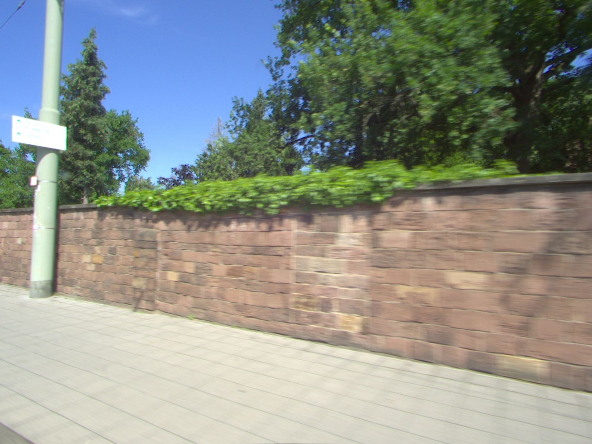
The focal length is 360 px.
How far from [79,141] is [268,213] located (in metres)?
18.5

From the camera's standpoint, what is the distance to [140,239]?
6.72m

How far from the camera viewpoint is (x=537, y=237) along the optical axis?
357cm

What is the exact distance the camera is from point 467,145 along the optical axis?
7.62 metres

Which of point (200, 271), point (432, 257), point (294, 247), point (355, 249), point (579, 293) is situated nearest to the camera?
point (579, 293)

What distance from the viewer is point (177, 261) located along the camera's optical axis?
6.20 metres

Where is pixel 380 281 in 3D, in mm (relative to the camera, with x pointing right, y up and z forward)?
(996, -677, 4273)

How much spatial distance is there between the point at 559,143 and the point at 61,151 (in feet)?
86.4

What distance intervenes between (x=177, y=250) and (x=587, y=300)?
18.0ft

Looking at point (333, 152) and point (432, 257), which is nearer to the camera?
point (432, 257)

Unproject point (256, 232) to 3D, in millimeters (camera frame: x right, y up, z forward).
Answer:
(-572, -152, 5323)

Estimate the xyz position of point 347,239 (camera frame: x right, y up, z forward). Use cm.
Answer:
(65, -21, 457)

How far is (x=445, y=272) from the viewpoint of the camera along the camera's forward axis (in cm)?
396

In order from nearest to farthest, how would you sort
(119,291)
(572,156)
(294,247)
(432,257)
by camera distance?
(432,257)
(294,247)
(119,291)
(572,156)

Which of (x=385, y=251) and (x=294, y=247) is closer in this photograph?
(x=385, y=251)

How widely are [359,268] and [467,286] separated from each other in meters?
1.20

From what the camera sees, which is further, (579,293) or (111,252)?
(111,252)

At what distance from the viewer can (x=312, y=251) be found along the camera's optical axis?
15.8ft

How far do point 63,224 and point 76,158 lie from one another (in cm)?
1222

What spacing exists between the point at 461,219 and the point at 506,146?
42.5ft

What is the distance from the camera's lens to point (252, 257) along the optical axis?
5.34 meters

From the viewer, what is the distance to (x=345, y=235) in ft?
15.1

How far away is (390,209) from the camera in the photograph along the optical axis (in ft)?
14.2
